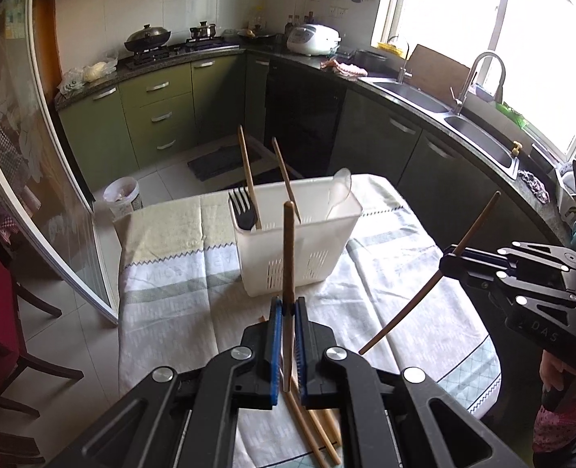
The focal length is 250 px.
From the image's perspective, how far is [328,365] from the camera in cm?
7.4

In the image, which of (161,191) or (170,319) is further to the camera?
(161,191)

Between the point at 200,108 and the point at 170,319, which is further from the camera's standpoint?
the point at 200,108

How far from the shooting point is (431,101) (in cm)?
100.9

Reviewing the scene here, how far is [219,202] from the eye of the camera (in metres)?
0.480

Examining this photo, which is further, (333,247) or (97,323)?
(97,323)

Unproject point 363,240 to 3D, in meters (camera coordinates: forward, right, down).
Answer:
(0.454, 0.141, 0.011)

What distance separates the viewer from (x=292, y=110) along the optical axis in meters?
1.324

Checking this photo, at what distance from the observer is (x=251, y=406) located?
2.54 inches

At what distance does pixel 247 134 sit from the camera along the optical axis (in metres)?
1.891

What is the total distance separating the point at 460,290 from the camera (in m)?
0.400

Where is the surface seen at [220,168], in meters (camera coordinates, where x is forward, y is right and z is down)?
(1.672, -0.470, -0.463)

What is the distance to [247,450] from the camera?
22.1 cm

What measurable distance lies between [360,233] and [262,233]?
0.274 meters

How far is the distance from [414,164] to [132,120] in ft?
5.176

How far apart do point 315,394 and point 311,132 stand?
1.393 metres

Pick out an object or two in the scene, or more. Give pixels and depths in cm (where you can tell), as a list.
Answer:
- glass sliding door [25,161]
- black fork [244,213]: 27.6 cm
- round table [175,303]: 34.1 cm
- clear spoon [340,189]
- white utensil holder [301,258]: 30.7 cm
- sink [474,137]: 89.6 cm

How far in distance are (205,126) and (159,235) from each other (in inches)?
58.73
